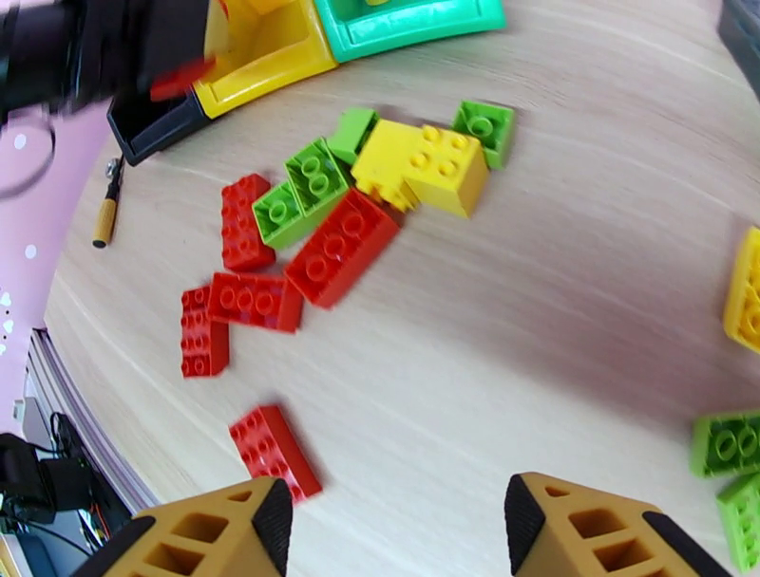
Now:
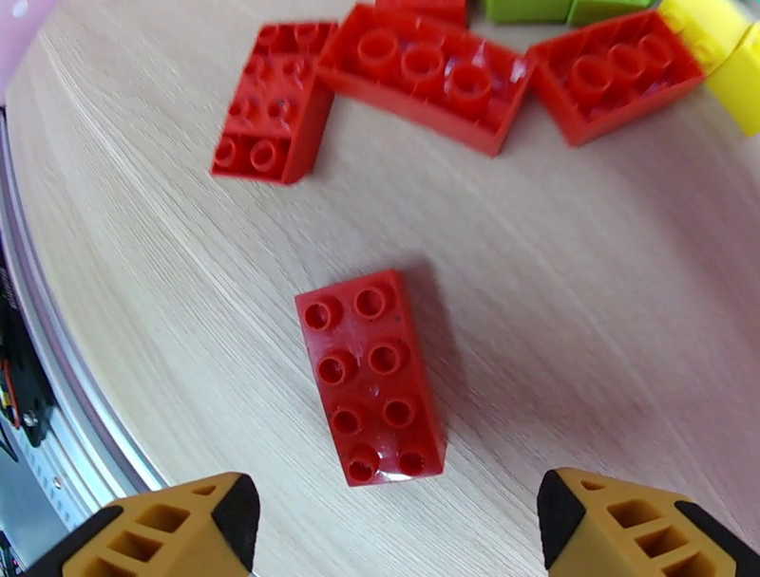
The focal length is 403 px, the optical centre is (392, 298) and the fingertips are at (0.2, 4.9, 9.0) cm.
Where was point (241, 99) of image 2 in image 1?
[184, 338]
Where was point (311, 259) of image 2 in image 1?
[239, 408]
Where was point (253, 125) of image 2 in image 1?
[192, 351]
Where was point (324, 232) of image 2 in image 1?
[240, 393]
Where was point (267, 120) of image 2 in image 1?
[196, 347]
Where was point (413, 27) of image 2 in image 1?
[238, 280]
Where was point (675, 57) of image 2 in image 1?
[367, 216]
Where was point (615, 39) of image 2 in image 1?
[325, 235]
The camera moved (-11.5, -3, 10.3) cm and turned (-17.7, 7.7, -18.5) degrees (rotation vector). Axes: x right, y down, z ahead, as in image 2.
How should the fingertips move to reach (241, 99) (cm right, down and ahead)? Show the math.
Same point in image 1: (184, 338)
Lens distortion: too large to triangulate
Estimated depth ≈ 11.6 cm
Right of the camera ≈ -5.1 cm
Down from the camera ≈ -6.8 cm
Offset = (right, down, depth) - fingertips = (-5.1, -6.8, 11.6) - (0.2, 4.9, 9.0) = (-5.3, -11.7, 2.6) cm
If I closed now, would that point be between the fingertips? no
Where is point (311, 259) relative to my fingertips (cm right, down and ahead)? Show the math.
Same point in image 1: (239, 408)
Lens distortion: too large to triangulate
Estimated depth ≈ 13.7 cm
Right of the camera = (x - centre x) × depth / focal length = (311 - 392) × 13.7 / 403 = -2.8 cm
Down from the camera = (y - centre y) × depth / focal length = (259 - 298) × 13.7 / 403 = -1.3 cm
Offset = (right, down, depth) - fingertips = (-2.8, -1.3, 13.7) - (0.2, 4.9, 9.0) = (-3.0, -6.2, 4.7) cm
If I closed now, would that point be between the fingertips? no
